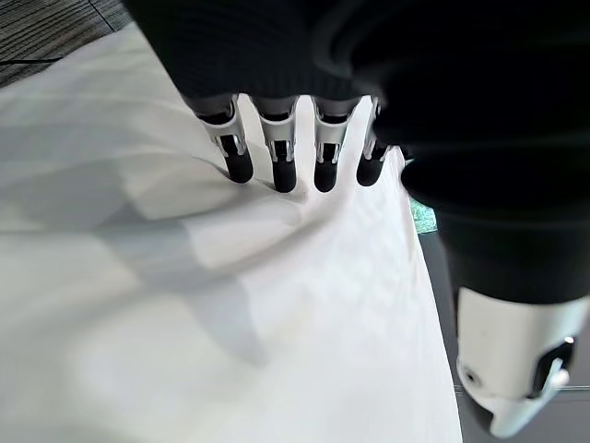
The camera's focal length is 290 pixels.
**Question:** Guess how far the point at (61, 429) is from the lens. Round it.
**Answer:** 0.10 m

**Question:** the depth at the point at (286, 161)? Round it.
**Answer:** 0.16 m

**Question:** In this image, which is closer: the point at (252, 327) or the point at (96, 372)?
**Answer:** The point at (96, 372)

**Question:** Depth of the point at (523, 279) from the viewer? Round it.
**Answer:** 0.06 m

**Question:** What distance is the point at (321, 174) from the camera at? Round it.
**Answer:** 0.16 m

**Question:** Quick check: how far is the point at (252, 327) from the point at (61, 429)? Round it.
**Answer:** 0.08 m

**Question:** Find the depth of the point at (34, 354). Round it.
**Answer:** 0.10 m

